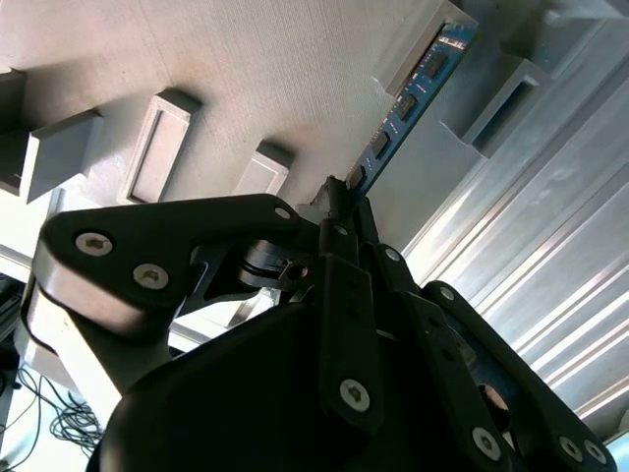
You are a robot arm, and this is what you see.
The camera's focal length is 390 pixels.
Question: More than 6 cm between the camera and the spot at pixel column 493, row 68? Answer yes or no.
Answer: yes

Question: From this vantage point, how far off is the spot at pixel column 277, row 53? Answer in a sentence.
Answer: From where the picture was taken, the spot at pixel column 277, row 53 is about 16.0 cm away.

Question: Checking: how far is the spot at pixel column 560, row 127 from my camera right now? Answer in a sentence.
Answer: The spot at pixel column 560, row 127 sits 17.3 cm from the camera.

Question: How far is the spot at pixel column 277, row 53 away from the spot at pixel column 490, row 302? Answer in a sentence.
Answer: Between the spot at pixel column 277, row 53 and the spot at pixel column 490, row 302, the distance is 17.7 cm.

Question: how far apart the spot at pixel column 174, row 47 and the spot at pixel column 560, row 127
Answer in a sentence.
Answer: Measured in 3D, the distance from the spot at pixel column 174, row 47 to the spot at pixel column 560, row 127 is 17.2 cm.

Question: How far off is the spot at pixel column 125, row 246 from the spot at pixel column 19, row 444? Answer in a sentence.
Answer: Measured in 3D, the distance from the spot at pixel column 19, row 444 to the spot at pixel column 125, row 246 is 207.9 cm.

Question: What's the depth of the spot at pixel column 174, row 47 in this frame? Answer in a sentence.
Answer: From the viewpoint of this photo, the spot at pixel column 174, row 47 is 16.1 cm away.

